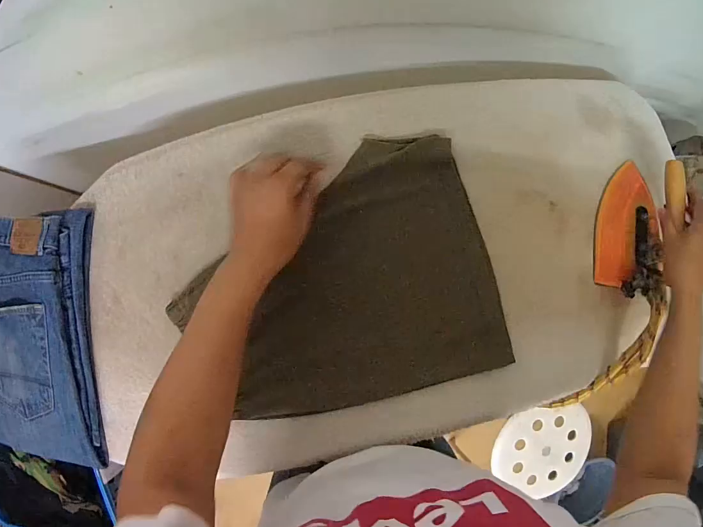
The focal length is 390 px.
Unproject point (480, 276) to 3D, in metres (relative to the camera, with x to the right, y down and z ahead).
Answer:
(0.153, 0.013, 0.452)

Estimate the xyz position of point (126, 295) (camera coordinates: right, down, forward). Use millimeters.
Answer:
(-293, 35, 450)

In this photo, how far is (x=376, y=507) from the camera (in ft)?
0.838

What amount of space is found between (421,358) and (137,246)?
0.383 meters

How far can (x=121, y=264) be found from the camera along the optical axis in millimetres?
455

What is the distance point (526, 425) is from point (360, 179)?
0.749 m

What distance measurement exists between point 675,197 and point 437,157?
31.5cm

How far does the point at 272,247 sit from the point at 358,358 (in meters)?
0.173

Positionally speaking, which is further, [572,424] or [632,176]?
[572,424]

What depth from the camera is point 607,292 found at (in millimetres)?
471

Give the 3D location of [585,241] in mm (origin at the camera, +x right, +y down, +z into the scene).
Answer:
(322, -38, 476)

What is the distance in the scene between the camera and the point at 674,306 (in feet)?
1.054

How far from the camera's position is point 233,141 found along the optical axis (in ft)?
1.531

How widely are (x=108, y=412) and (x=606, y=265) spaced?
28.30 inches

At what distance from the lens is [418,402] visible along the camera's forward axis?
0.456m

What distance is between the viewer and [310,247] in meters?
0.443

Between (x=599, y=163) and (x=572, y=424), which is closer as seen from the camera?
(x=599, y=163)

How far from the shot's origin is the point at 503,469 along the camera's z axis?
2.747ft

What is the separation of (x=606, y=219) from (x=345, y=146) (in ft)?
1.209

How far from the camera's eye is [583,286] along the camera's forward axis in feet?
1.549
